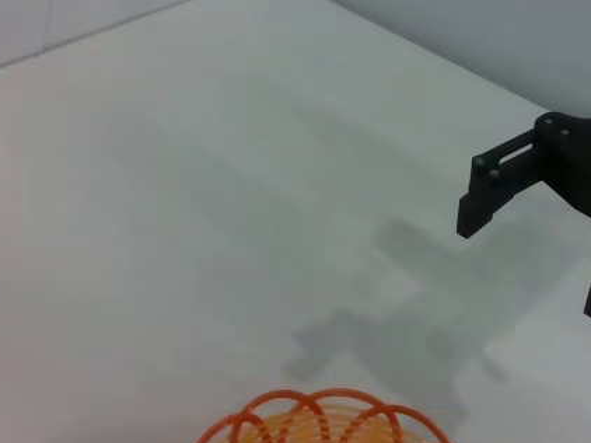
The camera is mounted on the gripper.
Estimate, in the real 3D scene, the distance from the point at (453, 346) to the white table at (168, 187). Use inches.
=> 8.0 inches
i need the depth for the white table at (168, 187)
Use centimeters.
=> 54.8 centimeters
